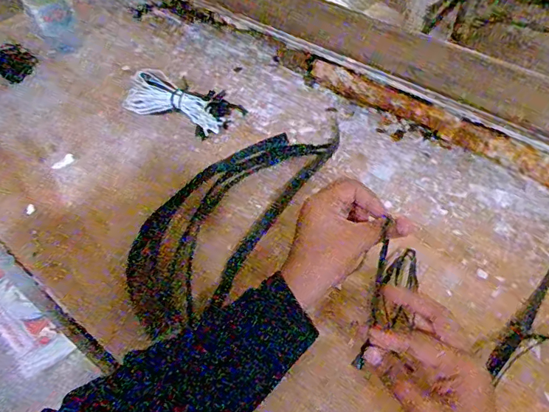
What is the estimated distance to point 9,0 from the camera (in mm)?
686

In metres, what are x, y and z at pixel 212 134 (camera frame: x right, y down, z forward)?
(-0.084, -0.096, 0.609)

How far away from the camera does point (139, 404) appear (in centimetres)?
36.6

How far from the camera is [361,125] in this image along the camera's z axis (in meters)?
0.619

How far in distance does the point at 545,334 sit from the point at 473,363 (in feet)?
0.253

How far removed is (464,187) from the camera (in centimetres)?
54.6

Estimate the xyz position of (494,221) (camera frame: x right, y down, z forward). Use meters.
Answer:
(0.249, 0.017, 0.513)

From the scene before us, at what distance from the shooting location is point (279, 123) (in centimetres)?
63.2

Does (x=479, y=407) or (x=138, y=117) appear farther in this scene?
(x=138, y=117)

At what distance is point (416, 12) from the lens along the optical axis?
5.062 feet

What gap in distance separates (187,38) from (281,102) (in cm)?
22.7

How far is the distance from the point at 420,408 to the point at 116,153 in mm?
470

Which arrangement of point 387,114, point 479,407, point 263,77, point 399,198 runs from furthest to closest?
point 263,77
point 387,114
point 399,198
point 479,407

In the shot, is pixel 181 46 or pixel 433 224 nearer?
pixel 433 224

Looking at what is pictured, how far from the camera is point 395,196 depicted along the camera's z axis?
54.0 cm

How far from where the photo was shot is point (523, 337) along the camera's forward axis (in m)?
0.427

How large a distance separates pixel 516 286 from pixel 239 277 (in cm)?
28.3

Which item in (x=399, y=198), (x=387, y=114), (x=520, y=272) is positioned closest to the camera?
(x=520, y=272)

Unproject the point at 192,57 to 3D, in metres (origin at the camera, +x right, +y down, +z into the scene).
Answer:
(-0.132, -0.240, 0.733)

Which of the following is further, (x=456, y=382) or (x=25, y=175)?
(x=25, y=175)

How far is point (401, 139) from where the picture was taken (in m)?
0.602

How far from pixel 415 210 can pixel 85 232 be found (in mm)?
408

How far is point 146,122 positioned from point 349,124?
27.7cm
